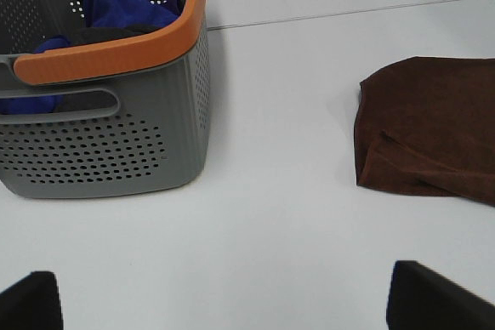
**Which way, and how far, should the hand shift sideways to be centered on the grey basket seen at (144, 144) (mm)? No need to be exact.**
71 millimeters left

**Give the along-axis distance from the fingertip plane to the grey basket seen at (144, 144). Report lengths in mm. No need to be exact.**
298 millimeters

